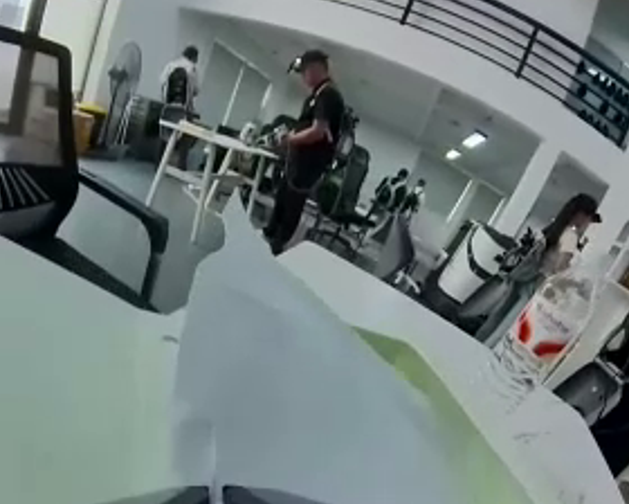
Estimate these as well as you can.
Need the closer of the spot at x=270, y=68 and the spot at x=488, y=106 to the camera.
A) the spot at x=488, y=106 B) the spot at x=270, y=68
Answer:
A
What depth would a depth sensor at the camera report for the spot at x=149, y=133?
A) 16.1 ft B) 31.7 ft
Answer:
A
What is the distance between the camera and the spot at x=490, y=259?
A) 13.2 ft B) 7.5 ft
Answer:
A
